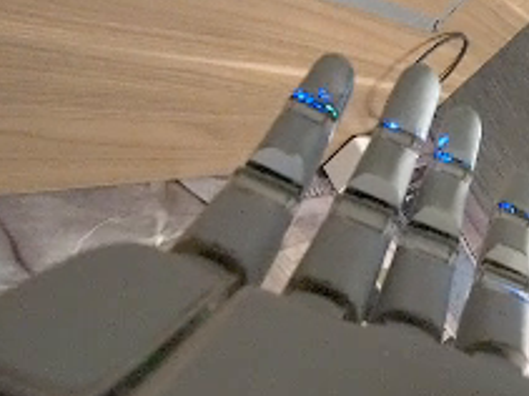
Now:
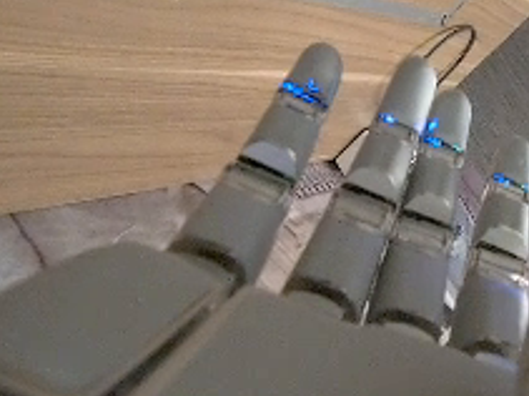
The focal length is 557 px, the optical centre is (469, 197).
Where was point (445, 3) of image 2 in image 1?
[436, 7]
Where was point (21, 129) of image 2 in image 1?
out of view
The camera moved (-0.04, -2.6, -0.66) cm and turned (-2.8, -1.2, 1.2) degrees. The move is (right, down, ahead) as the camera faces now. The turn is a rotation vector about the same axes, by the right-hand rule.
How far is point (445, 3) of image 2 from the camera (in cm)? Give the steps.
Same point in image 1: (436, 7)
Lens distortion: small, but non-square pixels can throw off triangulation
Estimated depth ≈ 62.4 cm
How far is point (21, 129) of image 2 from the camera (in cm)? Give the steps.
Same point in image 1: out of view, so can't triangulate
Estimated depth ≈ 38.2 cm
